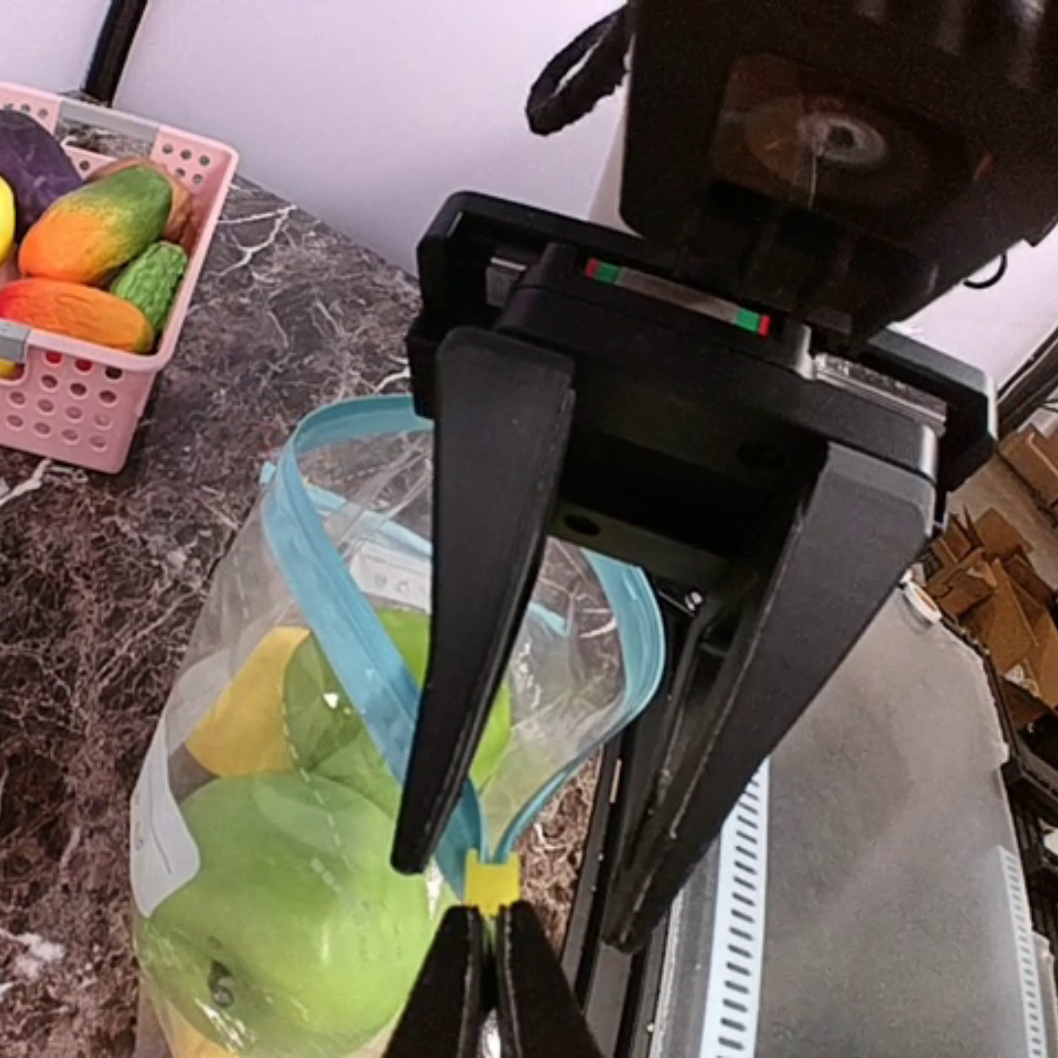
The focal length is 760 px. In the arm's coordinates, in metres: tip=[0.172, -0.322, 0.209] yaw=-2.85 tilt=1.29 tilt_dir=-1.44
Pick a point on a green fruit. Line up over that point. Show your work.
Green fruit: pixel (287, 948)
Going straight down, the gripper lands at: (308, 1019)
Offset right in the picture ~ -0.008 m
Offset up in the picture ~ 0.014 m
Picture right, in the arm's axes = (cos(yaw), sin(yaw)) = (cos(-2.85), sin(-2.85)) = (-0.958, -0.287)
Picture up, in the arm's axes = (-sin(yaw), cos(yaw)) = (0.287, -0.958)
Move = offset right * picture right + offset up * picture up = -0.008 * (-0.958, -0.287) + 0.014 * (0.287, -0.958) = (0.012, -0.011) m
New position = tip + move = (0.172, -0.322) + (0.012, -0.011) = (0.184, -0.333) m
Distance to move = sqrt(0.012**2 + (-0.011)**2) = 0.016 m
Already lined up (within 0.02 m)? 0.016 < 0.02, so yes
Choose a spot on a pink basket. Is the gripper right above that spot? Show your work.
Pink basket: pixel (73, 406)
Going straight down, the gripper lands at: (308, 1019)
Offset right in the picture ~ -0.133 m
Offset up in the picture ~ 0.241 m
Picture right, in the arm's axes = (cos(yaw), sin(yaw)) = (cos(-2.85), sin(-2.85)) = (-0.958, -0.287)
Picture up, in the arm's axes = (-sin(yaw), cos(yaw)) = (0.287, -0.958)
Move = offset right * picture right + offset up * picture up = -0.133 * (-0.958, -0.287) + 0.241 * (0.287, -0.958) = (0.197, -0.193) m
New position = tip + move = (0.172, -0.322) + (0.197, -0.193) = (0.369, -0.515) m
Distance to move = sqrt(0.197**2 + (-0.193)**2) = 0.276 m
Lined up (within 0.02 m)? 0.276 >= 0.02, so no
